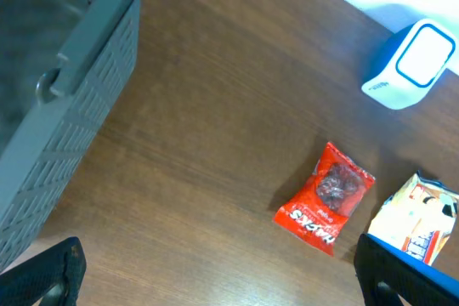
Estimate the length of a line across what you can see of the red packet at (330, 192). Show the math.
True span ≈ 15.9 cm
Endpoints: (301, 238), (352, 160)
Apparent span = √((352 - 301)² + (238 - 160)²) = 93 px
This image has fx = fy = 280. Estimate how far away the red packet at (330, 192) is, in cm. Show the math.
Distance = focal length · true span / apparent span = 280 · 15.9 / 93 = 47.9 cm
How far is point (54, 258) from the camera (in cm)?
7.9
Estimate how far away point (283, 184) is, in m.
0.47
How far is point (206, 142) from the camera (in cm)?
44.9
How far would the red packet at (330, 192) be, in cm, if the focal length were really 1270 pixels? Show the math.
Distance = focal length · true span / apparent span = 1270 · 15.9 / 93 = 217.1 cm
